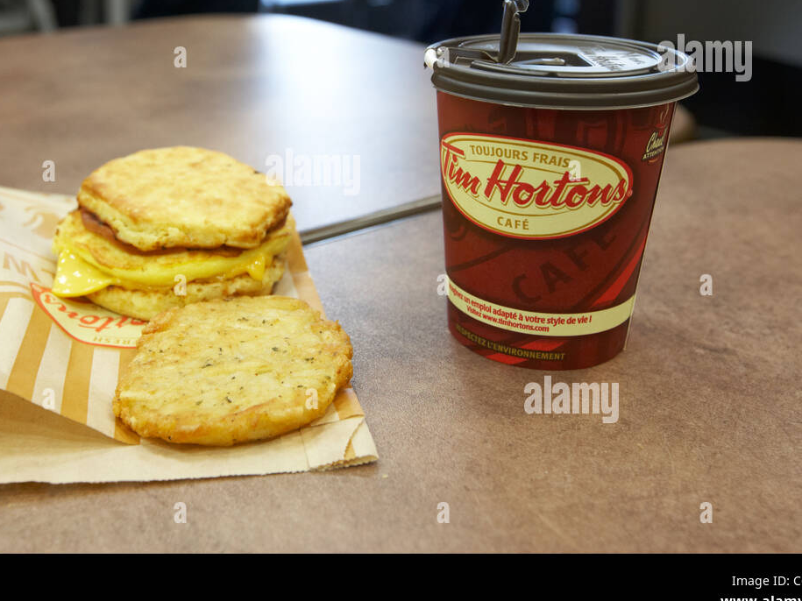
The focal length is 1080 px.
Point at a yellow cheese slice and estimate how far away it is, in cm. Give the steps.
Pixel: (159, 275)
Edge pixels: (57, 275), (271, 261)
Size in pixels = √((271 - 57)² + (275 - 261)²) = 214 px
True size ≈ 8.1 cm
Depth = focal length × true size / size in pixels = 1080 × 8.1 / 214 = 40.9 cm
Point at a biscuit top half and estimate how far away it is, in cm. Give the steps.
Pixel: (183, 199)
Edge pixels: (81, 192), (288, 208)
Size in pixels = √((288 - 81)² + (208 - 192)²) = 208 px
True size ≈ 8.0 cm
Depth = focal length × true size / size in pixels = 1080 × 8.0 / 208 = 41.5 cm
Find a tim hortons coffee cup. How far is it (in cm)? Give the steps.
Pixel: (548, 188)
Edge pixels: (530, 366), (564, 35)
Size in pixels = √((564 - 530)² + (366 - 35)²) = 333 px
True size ≈ 11.1 cm
Depth = focal length × true size / size in pixels = 1080 × 11.1 / 333 = 36.0 cm
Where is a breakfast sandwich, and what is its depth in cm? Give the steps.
Pixel: (173, 233)
Edge pixels: (54, 249), (289, 215)
Size in pixels = √((289 - 54)² + (249 - 215)²) = 237 px
True size ≈ 9.0 cm
Depth = focal length × true size / size in pixels = 1080 × 9.0 / 237 = 41.0 cm
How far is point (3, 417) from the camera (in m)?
0.336
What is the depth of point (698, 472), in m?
0.324
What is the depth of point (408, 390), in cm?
36.5
